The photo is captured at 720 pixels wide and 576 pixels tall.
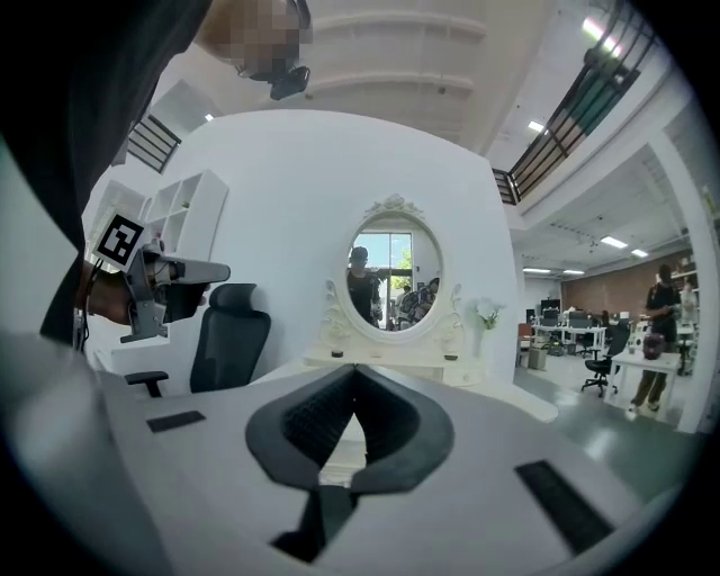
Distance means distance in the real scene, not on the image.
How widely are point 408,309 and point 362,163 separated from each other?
878 millimetres

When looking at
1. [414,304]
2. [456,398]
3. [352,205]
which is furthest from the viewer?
[352,205]

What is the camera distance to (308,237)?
862 mm

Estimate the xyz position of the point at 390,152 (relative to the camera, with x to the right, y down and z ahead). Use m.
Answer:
(0.207, -0.818, 0.887)

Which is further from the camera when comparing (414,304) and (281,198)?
(281,198)

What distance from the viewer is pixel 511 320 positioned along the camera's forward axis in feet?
2.194

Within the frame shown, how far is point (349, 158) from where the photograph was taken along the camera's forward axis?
911 millimetres

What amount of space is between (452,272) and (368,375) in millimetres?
771

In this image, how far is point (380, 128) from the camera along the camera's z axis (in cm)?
93.3

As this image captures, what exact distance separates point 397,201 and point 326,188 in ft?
1.371

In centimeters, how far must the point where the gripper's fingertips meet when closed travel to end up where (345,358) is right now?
59.1

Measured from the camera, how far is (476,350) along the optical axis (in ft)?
2.139

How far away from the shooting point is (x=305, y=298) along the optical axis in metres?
0.817

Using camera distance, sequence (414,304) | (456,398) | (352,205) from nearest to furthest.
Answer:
(456,398), (414,304), (352,205)

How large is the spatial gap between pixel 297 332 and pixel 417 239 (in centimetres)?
75.6

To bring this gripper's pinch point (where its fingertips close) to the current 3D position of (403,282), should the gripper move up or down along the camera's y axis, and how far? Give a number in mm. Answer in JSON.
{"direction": "up", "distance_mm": 60}

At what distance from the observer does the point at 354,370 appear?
9.8cm

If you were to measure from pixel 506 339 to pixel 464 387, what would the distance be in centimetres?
38.4

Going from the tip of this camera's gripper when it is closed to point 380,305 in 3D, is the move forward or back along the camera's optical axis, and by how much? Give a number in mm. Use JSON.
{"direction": "forward", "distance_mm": 674}

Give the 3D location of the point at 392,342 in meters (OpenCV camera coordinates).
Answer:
(0.151, 0.254, 0.709)

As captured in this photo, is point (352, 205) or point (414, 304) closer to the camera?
point (414, 304)

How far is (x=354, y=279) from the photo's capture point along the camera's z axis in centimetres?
80.5

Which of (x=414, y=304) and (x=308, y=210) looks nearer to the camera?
(x=414, y=304)

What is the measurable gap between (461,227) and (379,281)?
0.509 m

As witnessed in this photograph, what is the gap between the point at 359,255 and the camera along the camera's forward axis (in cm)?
82.0

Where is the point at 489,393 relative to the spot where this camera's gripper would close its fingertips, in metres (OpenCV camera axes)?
(0.466, 0.324, 0.333)

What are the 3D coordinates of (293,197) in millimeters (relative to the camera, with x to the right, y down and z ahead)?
(-385, -521, 916)
